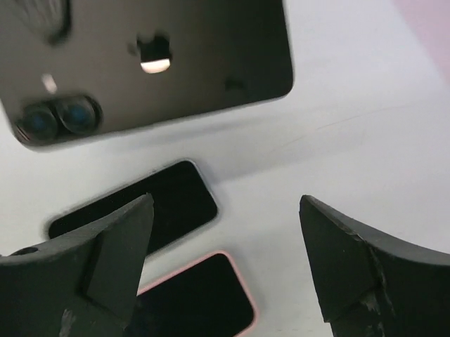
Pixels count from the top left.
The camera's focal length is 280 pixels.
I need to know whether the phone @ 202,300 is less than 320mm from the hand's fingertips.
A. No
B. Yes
B.
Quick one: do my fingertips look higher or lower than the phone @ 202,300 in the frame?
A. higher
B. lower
A.
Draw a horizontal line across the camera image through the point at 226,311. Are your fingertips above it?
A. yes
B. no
A.
